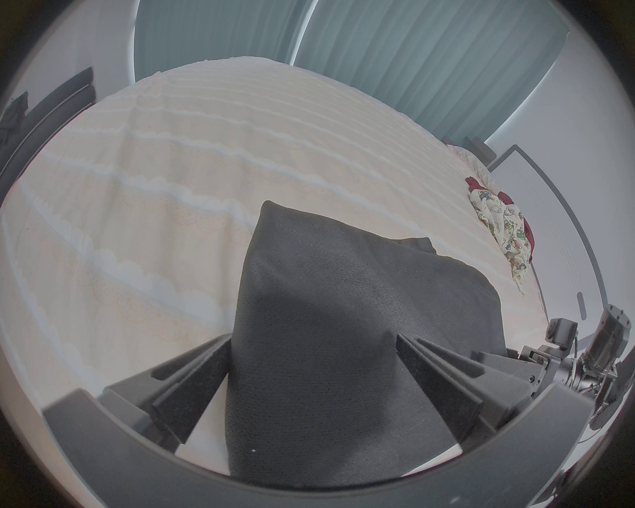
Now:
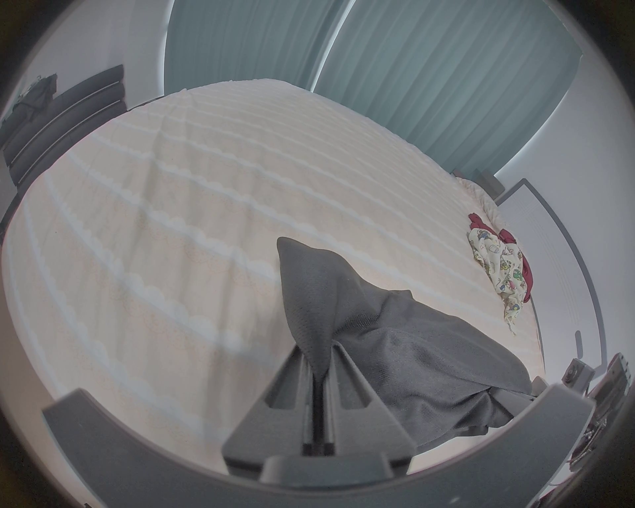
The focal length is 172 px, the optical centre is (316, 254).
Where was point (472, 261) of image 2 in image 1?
[477, 221]
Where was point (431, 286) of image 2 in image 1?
[449, 242]
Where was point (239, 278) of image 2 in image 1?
[240, 236]
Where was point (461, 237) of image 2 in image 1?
[463, 198]
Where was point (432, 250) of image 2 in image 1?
[441, 207]
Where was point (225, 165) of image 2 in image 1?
[211, 124]
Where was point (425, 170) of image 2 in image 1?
[418, 136]
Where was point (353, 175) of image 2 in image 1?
[351, 133]
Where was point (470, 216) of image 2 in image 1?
[467, 180]
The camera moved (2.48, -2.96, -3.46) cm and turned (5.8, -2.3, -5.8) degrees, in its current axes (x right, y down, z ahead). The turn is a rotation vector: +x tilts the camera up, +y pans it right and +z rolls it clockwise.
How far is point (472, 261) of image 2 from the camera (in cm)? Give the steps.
Same point in image 1: (477, 221)
Lens distortion: too large to triangulate
Depth ≈ 38.6 cm
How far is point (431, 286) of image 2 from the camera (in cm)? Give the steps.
Same point in image 1: (449, 242)
Lens distortion: too large to triangulate
Depth ≈ 26.0 cm
